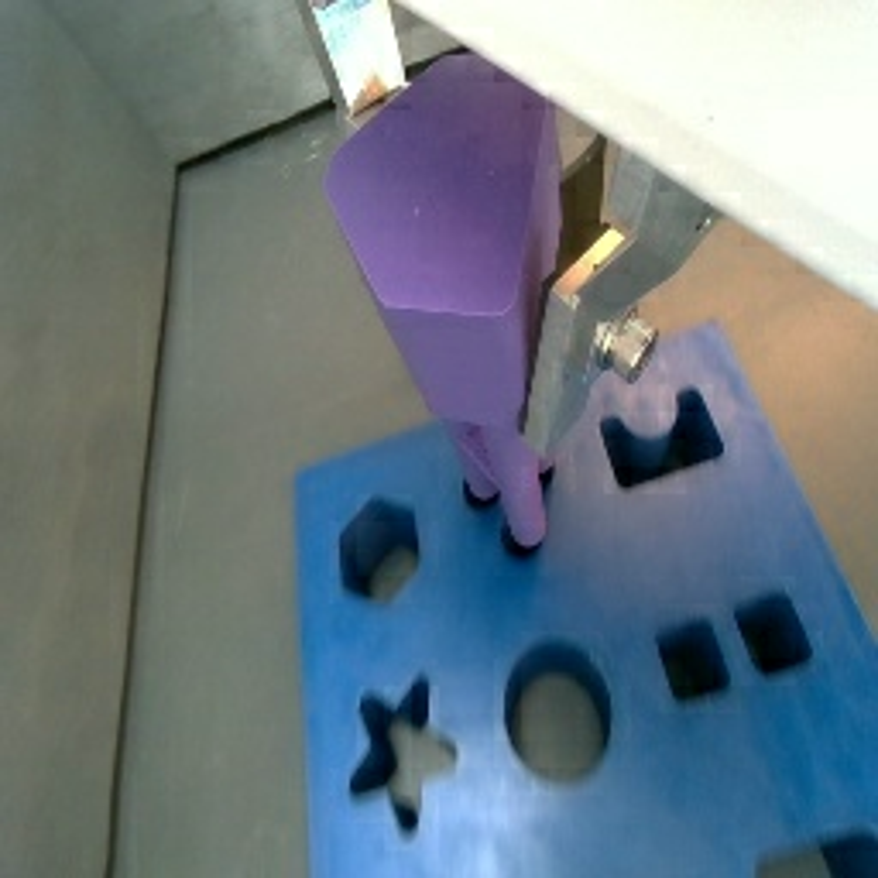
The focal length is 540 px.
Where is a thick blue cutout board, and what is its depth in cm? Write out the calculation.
Pixel: (735, 663)
Edges: (300, 601), (852, 601)
Apparent size = 852 - 300 = 552 px
Real size: about 23.5 cm
Distance from the camera = focal length * real size / apparent size = 540 * 23.5 / 552 = 23.0 cm
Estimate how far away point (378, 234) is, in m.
0.126
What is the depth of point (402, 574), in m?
0.300
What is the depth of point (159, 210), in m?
0.465
